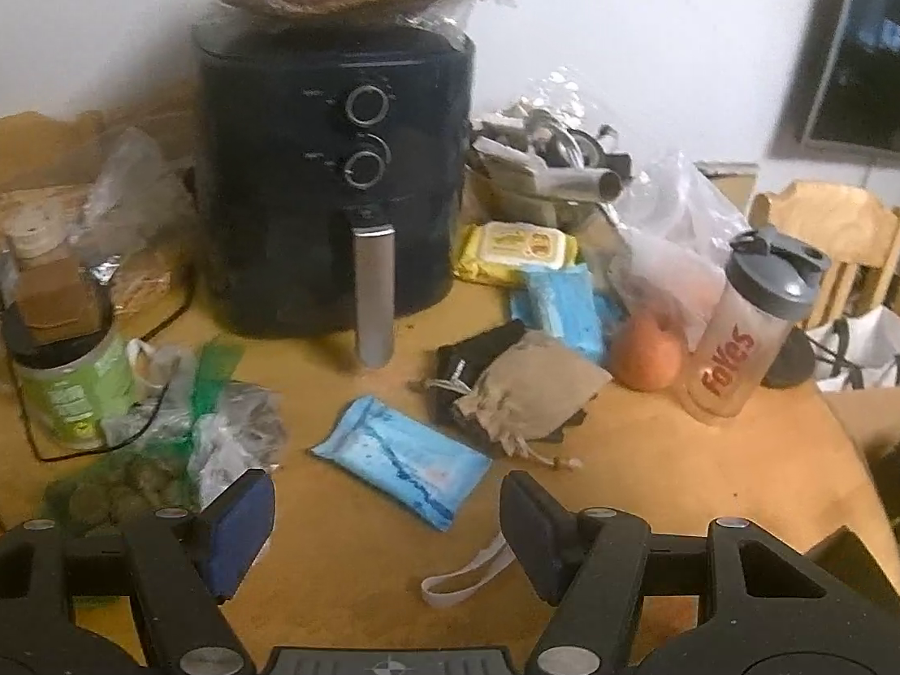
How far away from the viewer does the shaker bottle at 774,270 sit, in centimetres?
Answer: Estimated at 41 centimetres.
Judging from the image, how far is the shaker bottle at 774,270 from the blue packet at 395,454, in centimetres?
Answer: About 34 centimetres, straight-line.
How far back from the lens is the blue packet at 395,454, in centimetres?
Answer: Estimated at 46 centimetres.
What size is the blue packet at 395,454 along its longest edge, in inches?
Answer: Somewhere around 5 inches.
